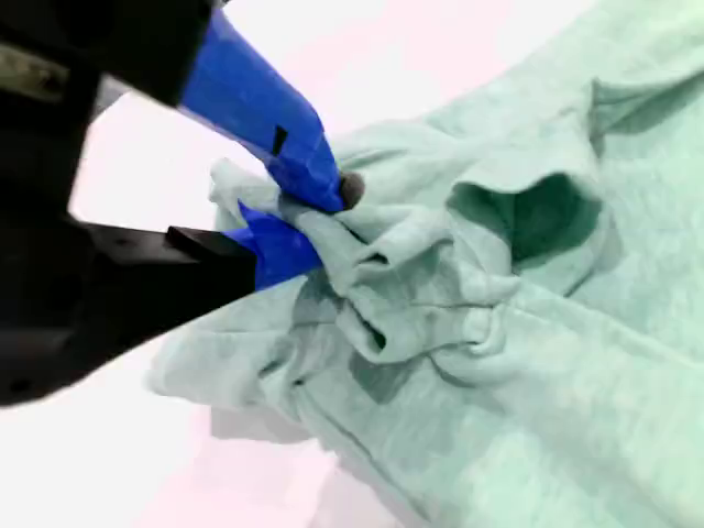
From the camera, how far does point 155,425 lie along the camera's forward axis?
186 mm

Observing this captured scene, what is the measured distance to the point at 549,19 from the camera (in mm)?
178

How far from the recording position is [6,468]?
22.5cm

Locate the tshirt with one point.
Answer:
(496, 329)

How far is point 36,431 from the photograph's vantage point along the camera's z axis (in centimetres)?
22.2

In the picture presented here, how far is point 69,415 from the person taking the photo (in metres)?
0.214
